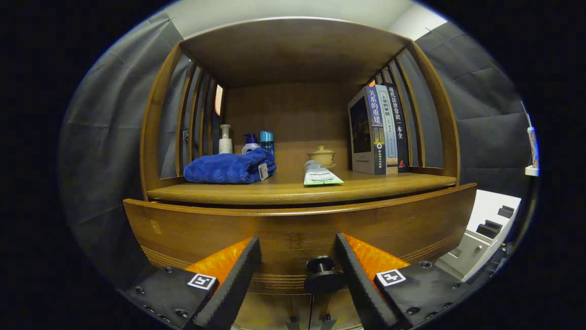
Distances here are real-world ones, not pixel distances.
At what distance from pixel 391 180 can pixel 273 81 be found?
1.834ft

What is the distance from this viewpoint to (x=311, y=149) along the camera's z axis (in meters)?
0.586

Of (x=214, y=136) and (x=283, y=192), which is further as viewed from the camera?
(x=214, y=136)

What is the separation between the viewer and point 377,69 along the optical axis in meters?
0.423

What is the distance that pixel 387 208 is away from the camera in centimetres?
16.5

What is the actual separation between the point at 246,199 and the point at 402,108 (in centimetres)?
44.0

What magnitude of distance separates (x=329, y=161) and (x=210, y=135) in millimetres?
386

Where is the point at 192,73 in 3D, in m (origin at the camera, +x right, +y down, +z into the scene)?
(-0.282, -0.299, 0.330)

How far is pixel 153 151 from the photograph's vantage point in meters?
0.234

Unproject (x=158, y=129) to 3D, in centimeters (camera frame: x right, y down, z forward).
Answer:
(-27.1, -8.6, 24.6)

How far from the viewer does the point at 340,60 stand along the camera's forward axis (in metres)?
0.400

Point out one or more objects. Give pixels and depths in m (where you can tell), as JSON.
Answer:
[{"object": "round black drawer knob", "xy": [321, 274]}, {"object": "small tan lidded ceramic pot", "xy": [321, 155], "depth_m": 0.480}, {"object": "flat green-and-white packet", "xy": [320, 175], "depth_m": 0.275}, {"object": "white pump bottle", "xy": [225, 140], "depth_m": 0.531}, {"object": "blue cylindrical container", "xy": [267, 141], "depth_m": 0.524}, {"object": "brown wooden countertop", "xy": [292, 192], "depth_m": 0.208}]

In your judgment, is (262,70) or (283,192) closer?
(283,192)

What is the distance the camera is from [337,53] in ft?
1.184

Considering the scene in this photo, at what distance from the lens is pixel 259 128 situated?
0.589 metres

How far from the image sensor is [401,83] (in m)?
0.346

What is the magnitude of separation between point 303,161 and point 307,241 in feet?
1.440

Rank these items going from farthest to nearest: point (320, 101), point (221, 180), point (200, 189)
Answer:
point (320, 101)
point (221, 180)
point (200, 189)
